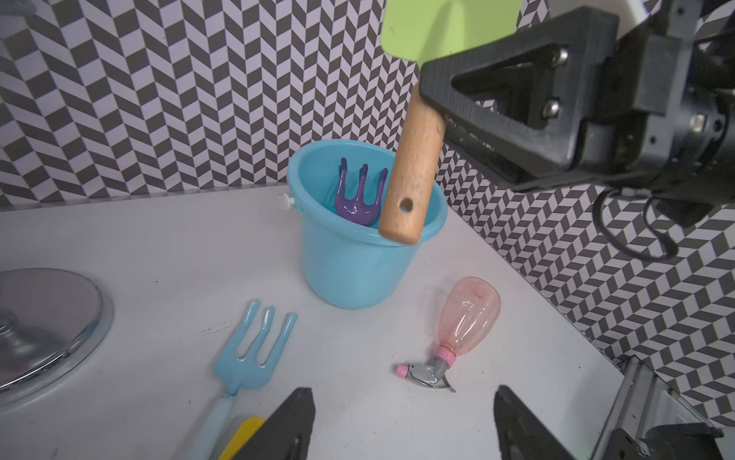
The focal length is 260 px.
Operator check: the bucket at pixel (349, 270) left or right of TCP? left
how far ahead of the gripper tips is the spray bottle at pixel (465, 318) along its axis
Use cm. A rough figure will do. approx. 24 cm
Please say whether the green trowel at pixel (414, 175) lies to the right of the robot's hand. yes
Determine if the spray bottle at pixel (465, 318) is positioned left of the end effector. no
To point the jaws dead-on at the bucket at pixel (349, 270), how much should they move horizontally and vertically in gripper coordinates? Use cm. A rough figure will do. left by 5 cm, down by 10 cm
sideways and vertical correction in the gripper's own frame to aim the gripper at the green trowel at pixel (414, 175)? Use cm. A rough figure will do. right by 2 cm, up by 6 cm
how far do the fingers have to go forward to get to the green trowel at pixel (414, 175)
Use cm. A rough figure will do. approx. 7 cm
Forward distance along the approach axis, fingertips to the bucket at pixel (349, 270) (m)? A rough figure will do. approx. 0.23 m
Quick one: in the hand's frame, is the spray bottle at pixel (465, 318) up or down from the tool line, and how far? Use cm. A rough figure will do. down by 19 cm
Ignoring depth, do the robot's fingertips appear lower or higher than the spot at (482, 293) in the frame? lower
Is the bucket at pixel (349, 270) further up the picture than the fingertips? yes
